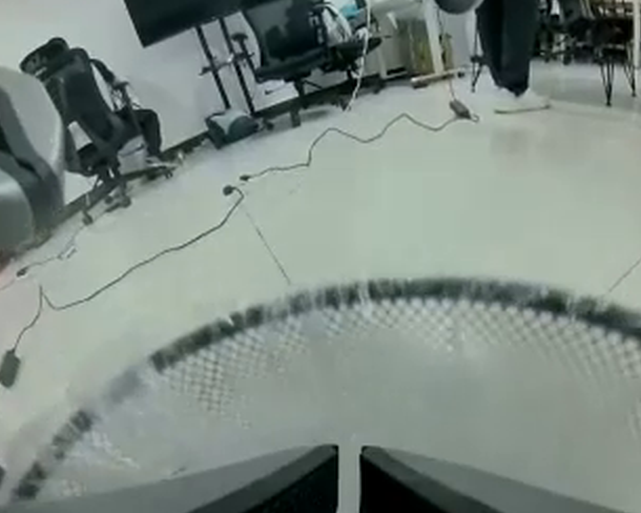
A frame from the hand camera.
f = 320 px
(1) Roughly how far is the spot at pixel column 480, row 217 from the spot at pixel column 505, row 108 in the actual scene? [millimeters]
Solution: roughly 997 millimeters
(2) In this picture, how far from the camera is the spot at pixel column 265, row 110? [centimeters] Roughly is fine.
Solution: roughly 296 centimeters
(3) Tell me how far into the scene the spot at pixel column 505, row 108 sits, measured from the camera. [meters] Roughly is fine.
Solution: roughly 1.23 meters
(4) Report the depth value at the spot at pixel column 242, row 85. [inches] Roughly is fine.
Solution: roughly 108 inches
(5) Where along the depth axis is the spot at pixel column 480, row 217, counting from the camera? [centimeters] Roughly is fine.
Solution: roughly 59 centimeters
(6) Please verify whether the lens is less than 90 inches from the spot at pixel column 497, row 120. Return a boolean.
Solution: true
